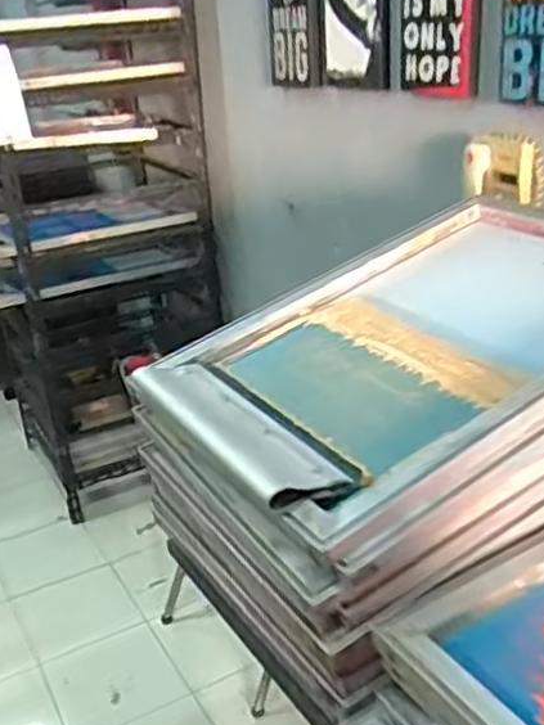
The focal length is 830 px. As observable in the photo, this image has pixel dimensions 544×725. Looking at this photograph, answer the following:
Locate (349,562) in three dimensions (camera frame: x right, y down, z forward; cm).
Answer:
(7.4, 19.3, 80.1)

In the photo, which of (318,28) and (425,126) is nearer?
(425,126)

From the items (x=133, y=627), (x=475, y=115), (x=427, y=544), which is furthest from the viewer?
(x=133, y=627)

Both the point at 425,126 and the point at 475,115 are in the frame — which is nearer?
the point at 475,115

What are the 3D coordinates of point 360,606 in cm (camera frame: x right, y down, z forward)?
(8.6, 23.7, 81.0)

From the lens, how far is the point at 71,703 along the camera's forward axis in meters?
2.247

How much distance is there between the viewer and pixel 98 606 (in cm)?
258.3

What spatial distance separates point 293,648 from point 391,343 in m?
0.422

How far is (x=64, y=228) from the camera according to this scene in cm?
278.9

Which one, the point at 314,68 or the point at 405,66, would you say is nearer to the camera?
the point at 405,66

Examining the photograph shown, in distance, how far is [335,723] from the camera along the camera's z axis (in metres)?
0.877

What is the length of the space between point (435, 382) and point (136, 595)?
1.865m

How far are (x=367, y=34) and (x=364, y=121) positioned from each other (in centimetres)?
21.0

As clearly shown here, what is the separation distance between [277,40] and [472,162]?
86.1 cm

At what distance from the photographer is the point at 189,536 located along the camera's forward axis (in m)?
1.131

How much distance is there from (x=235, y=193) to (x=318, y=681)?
2050mm

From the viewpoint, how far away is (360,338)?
1.150 metres

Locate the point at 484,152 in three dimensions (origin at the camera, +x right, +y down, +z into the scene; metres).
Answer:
(0.405, -0.401, 1.575)

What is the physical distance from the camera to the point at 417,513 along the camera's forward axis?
2.829ft

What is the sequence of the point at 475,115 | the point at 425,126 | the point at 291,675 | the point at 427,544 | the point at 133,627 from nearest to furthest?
1. the point at 427,544
2. the point at 291,675
3. the point at 475,115
4. the point at 425,126
5. the point at 133,627

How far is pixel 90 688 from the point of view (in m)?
2.295

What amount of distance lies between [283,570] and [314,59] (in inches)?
62.56

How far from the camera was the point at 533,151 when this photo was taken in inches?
60.18
